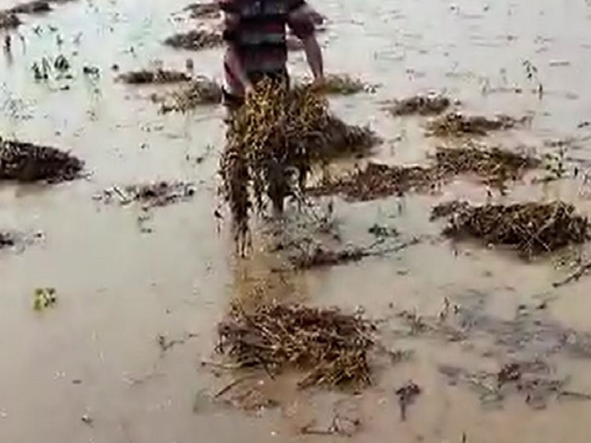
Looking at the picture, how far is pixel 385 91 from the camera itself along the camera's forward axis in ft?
36.4

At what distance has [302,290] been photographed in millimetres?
6388

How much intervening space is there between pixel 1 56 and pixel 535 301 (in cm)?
952

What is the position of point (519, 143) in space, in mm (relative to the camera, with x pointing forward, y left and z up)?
(8992, -1721, 603)

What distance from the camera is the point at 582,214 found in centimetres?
727

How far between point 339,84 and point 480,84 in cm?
135

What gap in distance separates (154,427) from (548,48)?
8837mm

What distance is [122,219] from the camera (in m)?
7.70

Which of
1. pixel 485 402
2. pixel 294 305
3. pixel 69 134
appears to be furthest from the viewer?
pixel 69 134

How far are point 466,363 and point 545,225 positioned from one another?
164 cm

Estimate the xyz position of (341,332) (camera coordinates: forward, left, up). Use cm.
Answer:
(570, -22, -54)

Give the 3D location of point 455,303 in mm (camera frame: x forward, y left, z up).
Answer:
(6076, -827, -423)

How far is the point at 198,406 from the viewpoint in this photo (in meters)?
5.18

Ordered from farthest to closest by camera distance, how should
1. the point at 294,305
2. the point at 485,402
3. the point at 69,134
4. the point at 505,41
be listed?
the point at 505,41
the point at 69,134
the point at 294,305
the point at 485,402

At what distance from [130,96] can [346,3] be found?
6.47m

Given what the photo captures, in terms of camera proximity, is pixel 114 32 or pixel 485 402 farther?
pixel 114 32

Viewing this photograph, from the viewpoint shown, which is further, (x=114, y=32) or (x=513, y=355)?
(x=114, y=32)

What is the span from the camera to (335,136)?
327 inches

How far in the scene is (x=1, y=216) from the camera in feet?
26.2

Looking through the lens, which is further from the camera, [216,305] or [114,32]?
[114,32]

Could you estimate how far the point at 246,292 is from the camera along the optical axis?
21.0 ft

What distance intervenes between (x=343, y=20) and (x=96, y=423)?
11101mm

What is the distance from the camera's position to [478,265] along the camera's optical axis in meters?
6.54
